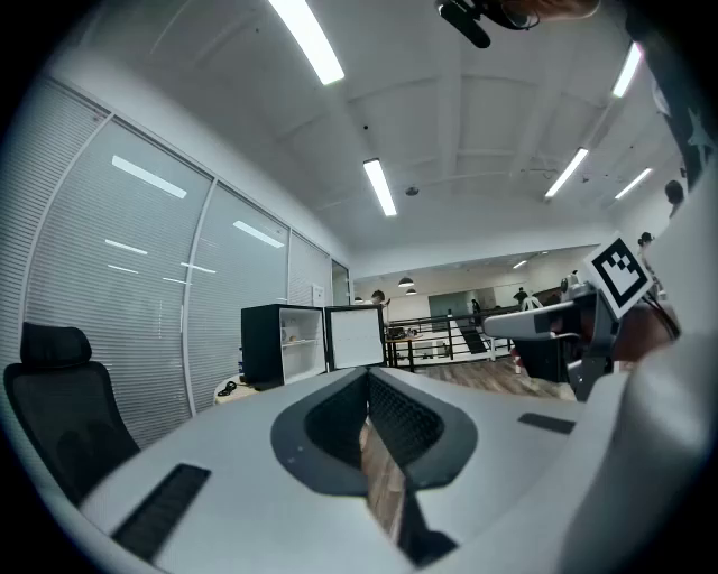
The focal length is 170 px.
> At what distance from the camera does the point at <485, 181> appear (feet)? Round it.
9 feet
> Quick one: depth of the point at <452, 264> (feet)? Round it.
11 feet
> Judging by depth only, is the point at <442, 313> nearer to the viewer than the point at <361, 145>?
No
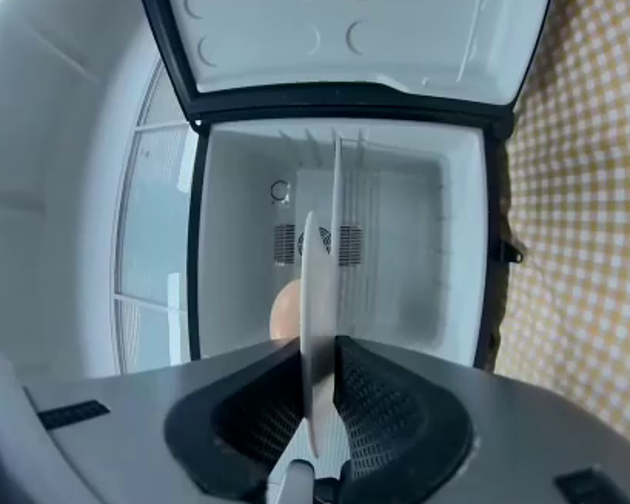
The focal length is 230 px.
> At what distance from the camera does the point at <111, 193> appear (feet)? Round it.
4 feet
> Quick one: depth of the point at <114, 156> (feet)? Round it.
4 feet
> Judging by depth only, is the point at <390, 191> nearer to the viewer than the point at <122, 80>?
Yes
